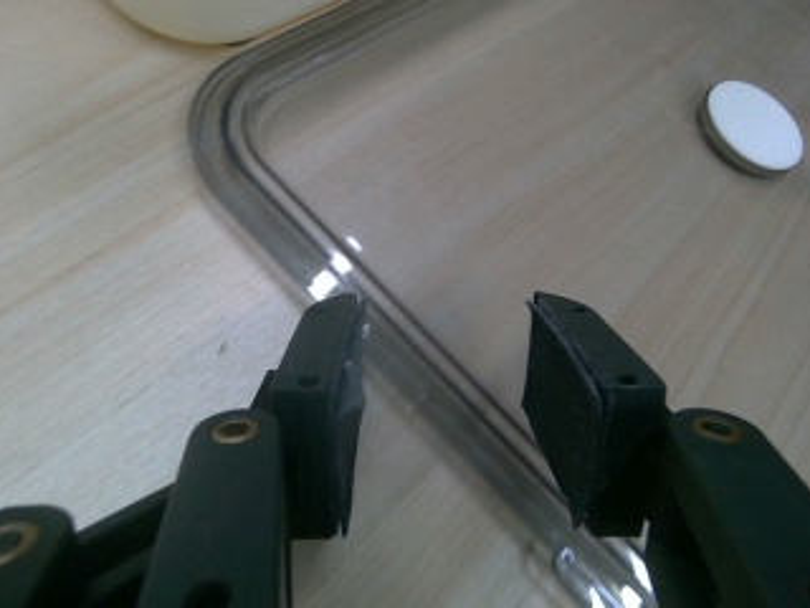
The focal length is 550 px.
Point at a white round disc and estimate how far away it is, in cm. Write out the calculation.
Location: (755, 130)
Edge pixels: (713, 89), (790, 166)
Size in the image = √((790 - 713)² + (166 - 89)²) = 109 px
Physical size ≈ 3.5 cm
Distance from the camera = focal length × physical size / size in the image = 550 × 3.5 / 109 = 17.7 cm
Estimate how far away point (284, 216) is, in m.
0.124
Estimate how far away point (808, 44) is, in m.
0.222
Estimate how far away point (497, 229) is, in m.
0.139
